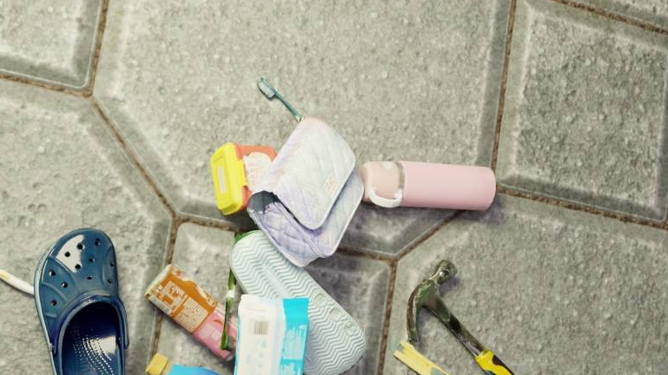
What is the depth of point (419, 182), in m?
1.130
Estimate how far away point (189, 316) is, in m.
1.046
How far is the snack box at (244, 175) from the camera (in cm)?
109.4
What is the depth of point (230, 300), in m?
1.070
